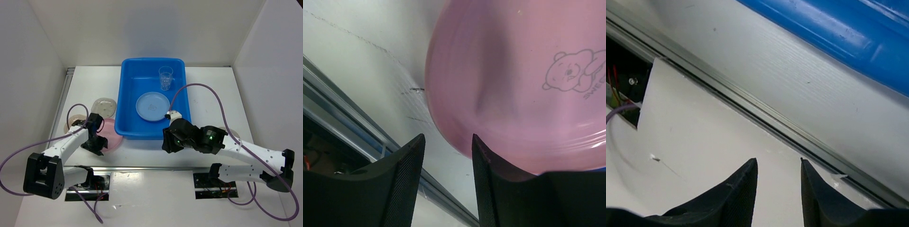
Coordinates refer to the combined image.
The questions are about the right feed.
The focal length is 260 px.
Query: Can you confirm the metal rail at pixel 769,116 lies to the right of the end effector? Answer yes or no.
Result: no
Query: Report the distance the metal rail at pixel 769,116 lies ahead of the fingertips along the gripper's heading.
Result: 15.0 cm
